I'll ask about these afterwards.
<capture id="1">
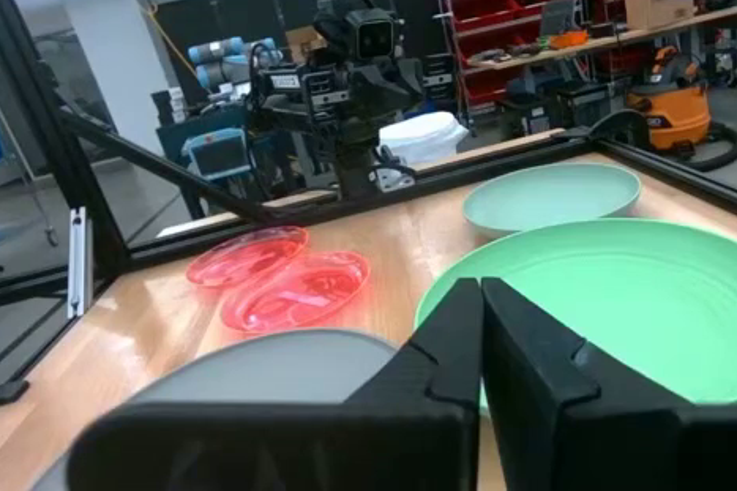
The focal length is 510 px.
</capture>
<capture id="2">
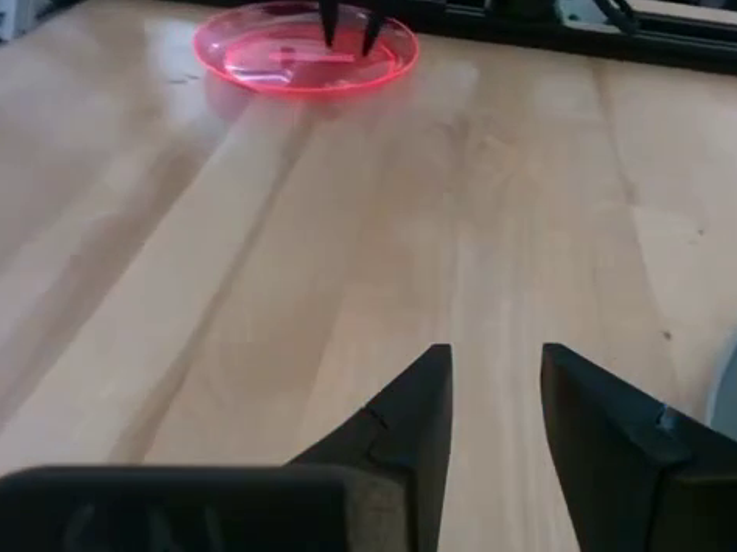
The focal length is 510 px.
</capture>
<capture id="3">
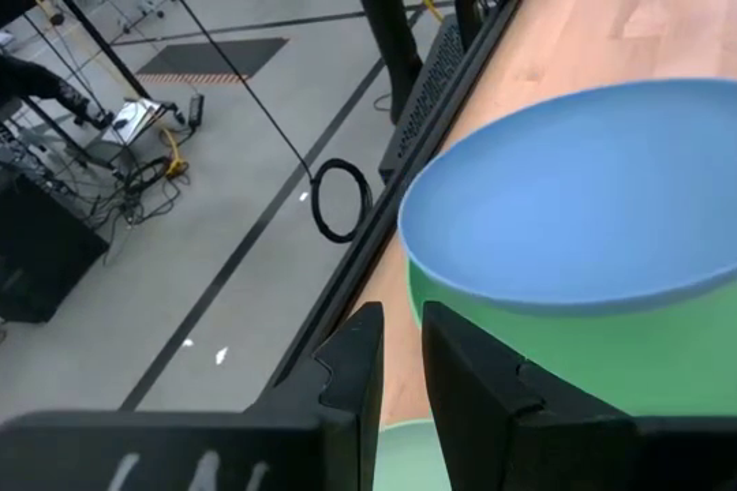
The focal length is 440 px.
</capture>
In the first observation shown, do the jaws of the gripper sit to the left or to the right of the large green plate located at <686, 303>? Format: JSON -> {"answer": "left"}
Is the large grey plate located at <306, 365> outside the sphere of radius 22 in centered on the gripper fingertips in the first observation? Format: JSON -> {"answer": false}
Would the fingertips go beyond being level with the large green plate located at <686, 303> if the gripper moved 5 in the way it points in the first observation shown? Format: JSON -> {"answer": false}
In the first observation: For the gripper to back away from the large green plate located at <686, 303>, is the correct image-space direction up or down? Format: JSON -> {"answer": "up"}
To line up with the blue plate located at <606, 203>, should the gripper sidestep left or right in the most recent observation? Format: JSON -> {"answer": "right"}
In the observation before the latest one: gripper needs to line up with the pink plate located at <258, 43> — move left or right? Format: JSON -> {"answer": "left"}
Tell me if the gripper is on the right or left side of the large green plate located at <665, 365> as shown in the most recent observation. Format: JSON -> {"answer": "left"}
